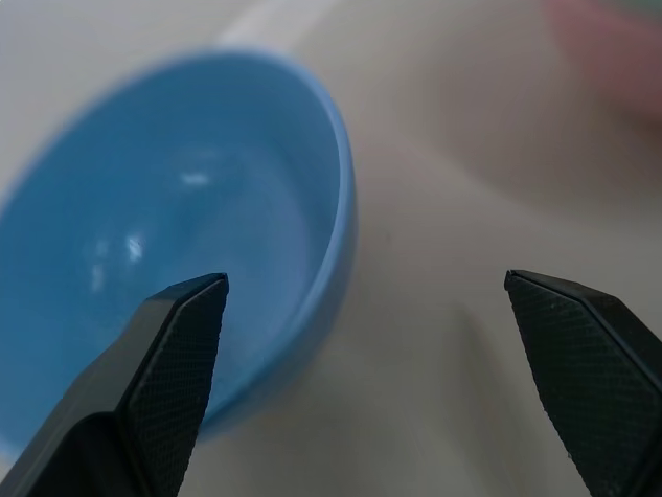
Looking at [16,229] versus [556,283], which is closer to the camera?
[556,283]

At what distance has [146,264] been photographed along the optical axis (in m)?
0.18

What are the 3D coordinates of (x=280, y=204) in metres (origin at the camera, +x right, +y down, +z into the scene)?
(-0.020, -0.017, 0.163)

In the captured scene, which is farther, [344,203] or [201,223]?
[201,223]

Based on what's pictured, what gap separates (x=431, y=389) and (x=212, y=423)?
0.06 metres

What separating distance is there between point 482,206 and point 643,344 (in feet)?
0.29

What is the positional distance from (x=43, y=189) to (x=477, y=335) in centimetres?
17.3

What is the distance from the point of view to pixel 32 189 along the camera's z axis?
0.16m

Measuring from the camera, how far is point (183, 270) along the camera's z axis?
0.17 m

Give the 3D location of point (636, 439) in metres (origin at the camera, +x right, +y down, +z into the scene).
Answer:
(0.047, 0.029, 0.062)

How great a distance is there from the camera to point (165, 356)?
0.07 m

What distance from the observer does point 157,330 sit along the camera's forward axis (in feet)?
0.23

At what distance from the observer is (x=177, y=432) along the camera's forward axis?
0.07 metres

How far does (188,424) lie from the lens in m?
0.07

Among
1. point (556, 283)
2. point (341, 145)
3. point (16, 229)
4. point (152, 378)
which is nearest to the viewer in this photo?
point (152, 378)

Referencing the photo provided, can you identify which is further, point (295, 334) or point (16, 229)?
point (16, 229)

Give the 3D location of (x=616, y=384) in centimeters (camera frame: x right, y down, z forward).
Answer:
(4.6, 2.2, 6.6)

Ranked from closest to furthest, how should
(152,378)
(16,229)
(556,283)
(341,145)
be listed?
(152,378) → (556,283) → (341,145) → (16,229)

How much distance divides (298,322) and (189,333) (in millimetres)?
26

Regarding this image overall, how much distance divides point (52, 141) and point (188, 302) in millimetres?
133

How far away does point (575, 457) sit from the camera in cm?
7.5

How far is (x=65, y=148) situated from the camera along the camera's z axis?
16.7 cm

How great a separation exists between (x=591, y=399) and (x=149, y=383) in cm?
7.5
